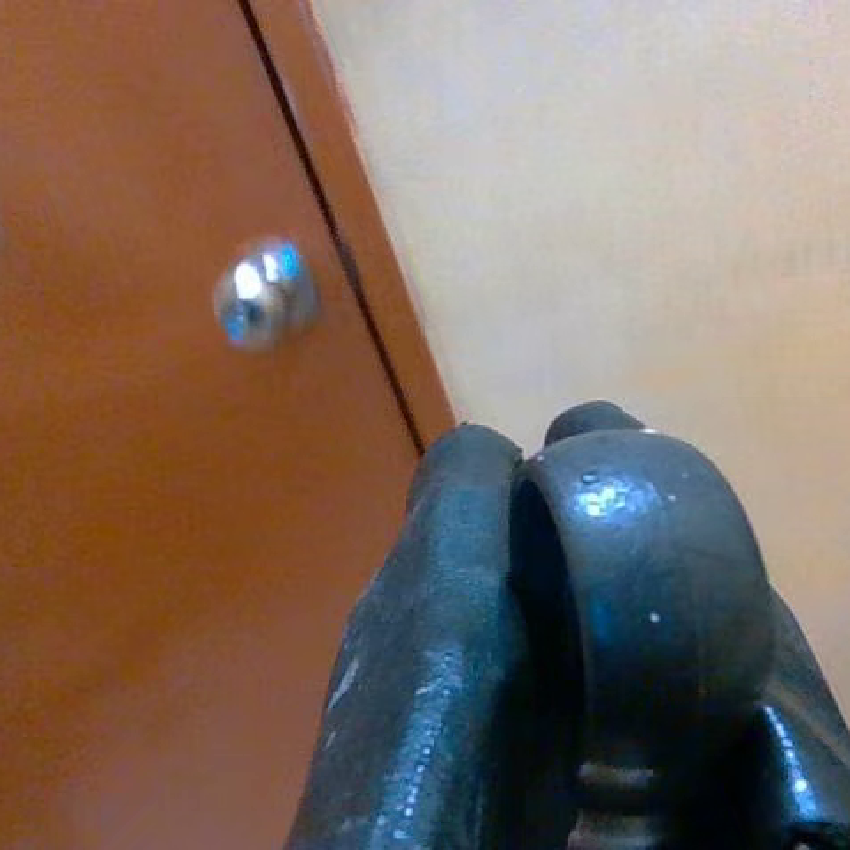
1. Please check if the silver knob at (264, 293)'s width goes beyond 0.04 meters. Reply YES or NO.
YES.
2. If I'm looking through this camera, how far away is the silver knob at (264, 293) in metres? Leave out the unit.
0.557
